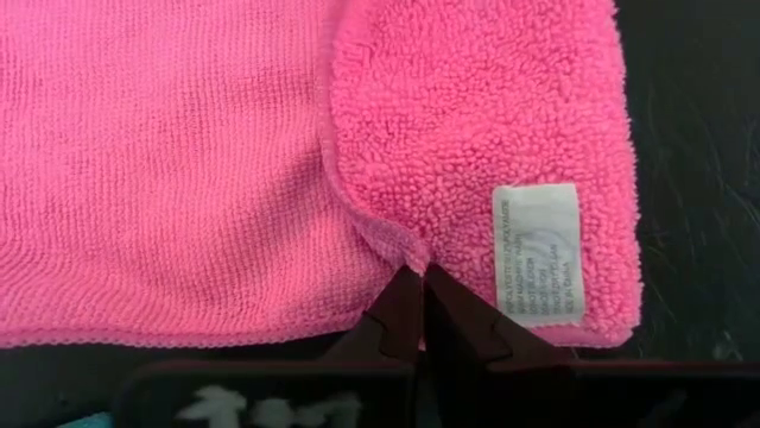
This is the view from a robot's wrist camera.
Does the white care label at <537, 218> have a width larger than 0.04 metres? -> no
Length of the white care label at <537, 218>? -> 0.038 metres
Find the real distance, not the image one, between the pink towel at <183, 238> and the white care label at <537, 218>. -> 0.101 metres
